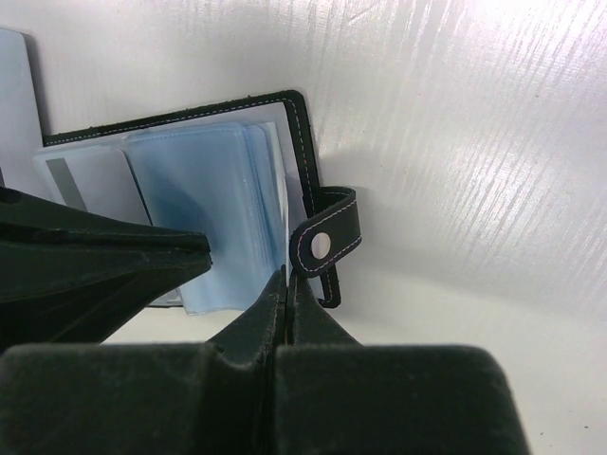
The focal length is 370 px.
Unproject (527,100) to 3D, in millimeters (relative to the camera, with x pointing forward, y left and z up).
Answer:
(129, -78, 45)

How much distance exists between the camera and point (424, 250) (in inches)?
6.45

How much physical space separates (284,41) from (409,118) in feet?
0.18

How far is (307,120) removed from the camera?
152mm

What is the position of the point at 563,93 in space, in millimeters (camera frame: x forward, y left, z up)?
(125, -88, 46)

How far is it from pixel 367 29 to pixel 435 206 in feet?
0.24

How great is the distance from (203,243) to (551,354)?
16.8 cm

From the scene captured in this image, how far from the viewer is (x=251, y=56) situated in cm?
14.7

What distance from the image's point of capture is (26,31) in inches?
6.63

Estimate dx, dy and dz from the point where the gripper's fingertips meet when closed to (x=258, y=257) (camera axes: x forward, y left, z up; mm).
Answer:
(28, 17, 6)

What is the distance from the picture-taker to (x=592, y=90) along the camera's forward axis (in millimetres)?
123

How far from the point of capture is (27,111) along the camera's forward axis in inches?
7.29

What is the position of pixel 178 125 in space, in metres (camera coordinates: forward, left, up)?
(0.165, 0.057, 0.046)

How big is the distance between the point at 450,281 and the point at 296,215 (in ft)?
0.25

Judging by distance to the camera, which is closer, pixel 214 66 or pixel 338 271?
pixel 214 66

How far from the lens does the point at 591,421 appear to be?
180mm

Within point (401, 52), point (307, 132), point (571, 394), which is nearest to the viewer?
point (401, 52)

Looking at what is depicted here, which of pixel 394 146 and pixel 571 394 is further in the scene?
pixel 571 394

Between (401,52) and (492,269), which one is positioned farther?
(492,269)

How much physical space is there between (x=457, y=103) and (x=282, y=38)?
0.230 ft

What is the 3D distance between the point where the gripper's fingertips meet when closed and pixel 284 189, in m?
0.04

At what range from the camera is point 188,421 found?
0.105 feet

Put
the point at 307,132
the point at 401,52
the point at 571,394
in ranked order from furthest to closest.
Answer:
the point at 571,394, the point at 307,132, the point at 401,52

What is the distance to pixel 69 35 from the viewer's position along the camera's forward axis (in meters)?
0.16

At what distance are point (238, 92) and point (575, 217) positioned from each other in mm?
142

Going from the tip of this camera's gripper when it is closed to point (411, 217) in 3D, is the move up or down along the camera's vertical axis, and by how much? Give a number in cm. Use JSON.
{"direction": "up", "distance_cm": 2.5}

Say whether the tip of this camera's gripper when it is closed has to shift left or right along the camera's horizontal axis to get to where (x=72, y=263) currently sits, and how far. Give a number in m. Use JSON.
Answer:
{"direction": "left", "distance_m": 0.069}
